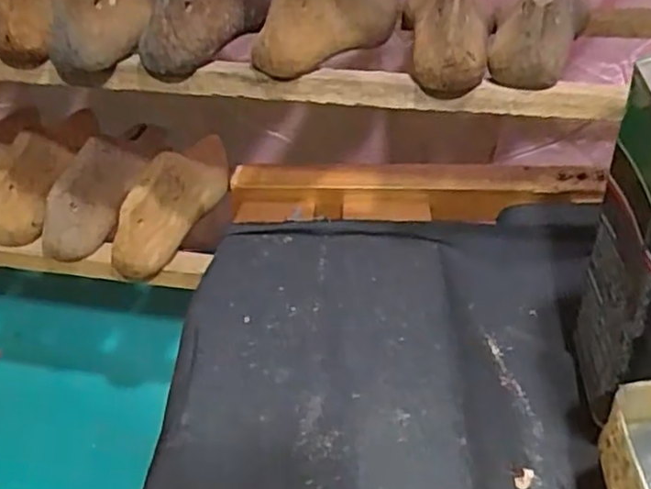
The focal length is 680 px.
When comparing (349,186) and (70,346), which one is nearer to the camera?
(349,186)

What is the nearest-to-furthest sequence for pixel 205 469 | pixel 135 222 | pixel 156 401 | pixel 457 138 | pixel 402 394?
pixel 205 469 < pixel 402 394 < pixel 135 222 < pixel 156 401 < pixel 457 138

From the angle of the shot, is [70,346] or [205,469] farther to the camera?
[70,346]

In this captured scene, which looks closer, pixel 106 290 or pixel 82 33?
pixel 82 33

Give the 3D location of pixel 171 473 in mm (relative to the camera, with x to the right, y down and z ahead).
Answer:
(-104, 154, 457)

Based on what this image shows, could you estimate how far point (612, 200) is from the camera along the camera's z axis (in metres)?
0.45

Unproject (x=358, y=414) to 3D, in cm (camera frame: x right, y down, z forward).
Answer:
(2.4, 12.3, 49.8)

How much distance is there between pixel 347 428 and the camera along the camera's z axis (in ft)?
1.60

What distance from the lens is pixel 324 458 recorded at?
473mm

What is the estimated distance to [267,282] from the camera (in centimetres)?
61.1

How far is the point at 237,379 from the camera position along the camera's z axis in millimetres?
523

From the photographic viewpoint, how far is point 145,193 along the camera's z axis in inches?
24.86

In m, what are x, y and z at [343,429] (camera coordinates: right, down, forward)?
(0.013, 0.132, 0.487)

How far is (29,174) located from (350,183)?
0.33 metres

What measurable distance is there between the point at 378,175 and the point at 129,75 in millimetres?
281

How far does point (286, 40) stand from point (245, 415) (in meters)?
0.28

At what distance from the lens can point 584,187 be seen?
27.28 inches

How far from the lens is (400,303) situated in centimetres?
58.0

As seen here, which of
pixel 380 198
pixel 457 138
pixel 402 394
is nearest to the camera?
pixel 402 394

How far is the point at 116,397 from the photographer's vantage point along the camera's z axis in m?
0.84

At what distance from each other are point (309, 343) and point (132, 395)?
37.9 cm

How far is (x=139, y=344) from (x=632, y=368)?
627 millimetres

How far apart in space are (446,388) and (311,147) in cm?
52.0
